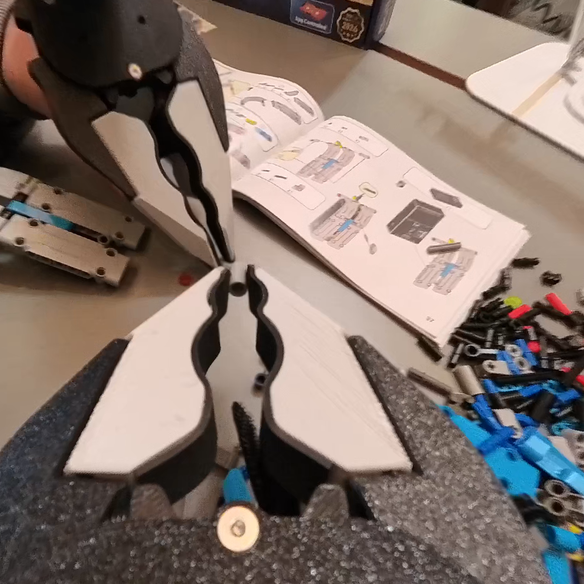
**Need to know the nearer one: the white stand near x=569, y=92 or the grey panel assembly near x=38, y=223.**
The grey panel assembly.

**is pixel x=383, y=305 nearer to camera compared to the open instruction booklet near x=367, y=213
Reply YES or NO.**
YES.

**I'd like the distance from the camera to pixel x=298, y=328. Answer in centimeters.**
About 9.9 centimeters.

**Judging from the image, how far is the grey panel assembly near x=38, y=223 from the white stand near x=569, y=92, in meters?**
About 0.473 meters.

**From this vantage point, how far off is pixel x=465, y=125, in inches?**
About 13.7 inches.

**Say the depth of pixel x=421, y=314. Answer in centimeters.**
About 22.6 centimeters.

